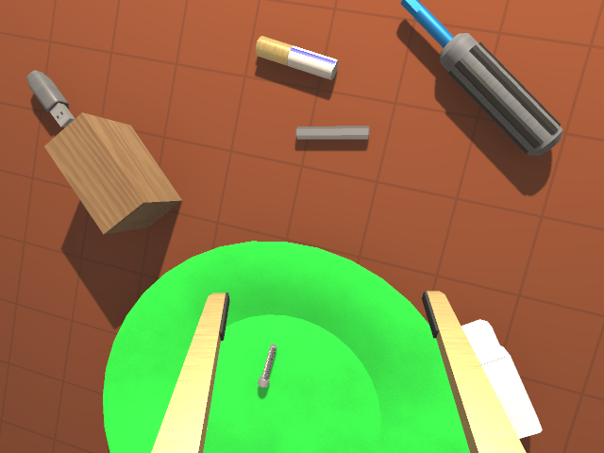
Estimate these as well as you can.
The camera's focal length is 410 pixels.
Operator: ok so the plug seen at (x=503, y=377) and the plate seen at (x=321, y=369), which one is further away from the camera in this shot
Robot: the plate
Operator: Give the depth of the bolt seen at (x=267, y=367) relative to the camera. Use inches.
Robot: ~9.3 in
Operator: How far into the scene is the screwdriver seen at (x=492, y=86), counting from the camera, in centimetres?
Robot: ~19.3 cm
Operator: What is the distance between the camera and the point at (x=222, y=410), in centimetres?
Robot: ~24.8 cm
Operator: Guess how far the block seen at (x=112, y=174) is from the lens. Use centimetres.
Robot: ~20.7 cm
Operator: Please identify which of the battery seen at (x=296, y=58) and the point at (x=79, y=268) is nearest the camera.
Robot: the battery seen at (x=296, y=58)
